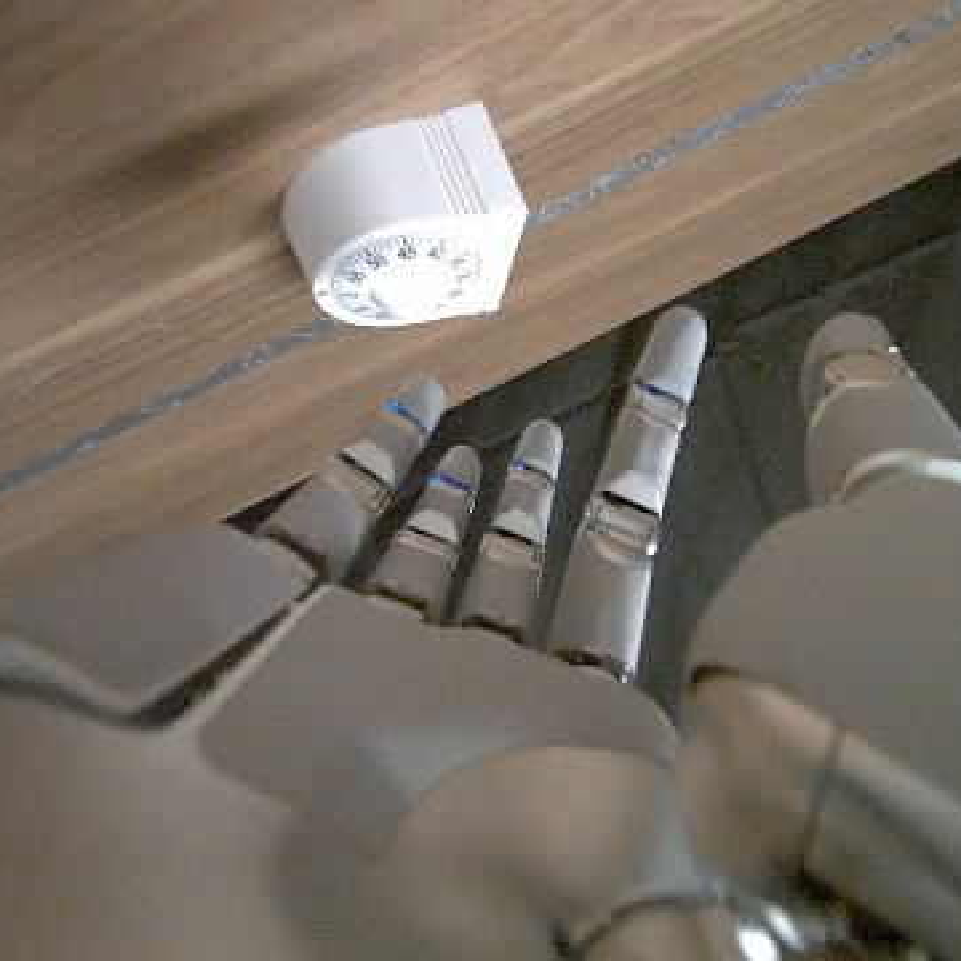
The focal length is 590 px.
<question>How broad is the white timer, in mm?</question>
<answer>91 mm</answer>
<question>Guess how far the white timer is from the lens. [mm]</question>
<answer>227 mm</answer>
